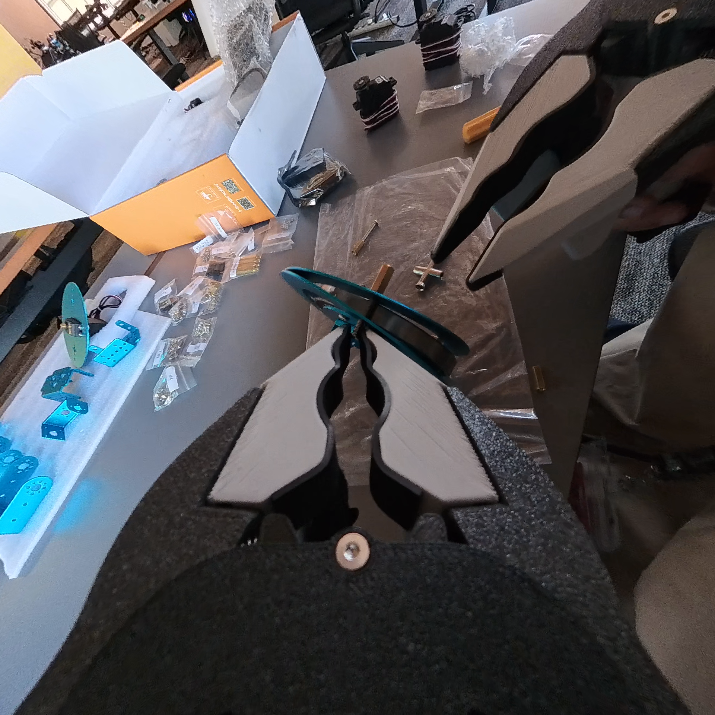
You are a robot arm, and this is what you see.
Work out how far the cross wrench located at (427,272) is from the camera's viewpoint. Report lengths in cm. 25.4
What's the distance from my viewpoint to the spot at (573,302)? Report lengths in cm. 20.4
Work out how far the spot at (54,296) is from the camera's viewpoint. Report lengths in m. 1.101
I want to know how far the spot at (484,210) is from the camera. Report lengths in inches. 6.0
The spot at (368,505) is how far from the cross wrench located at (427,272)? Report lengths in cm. 18.7
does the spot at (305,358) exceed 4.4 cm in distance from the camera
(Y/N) Y
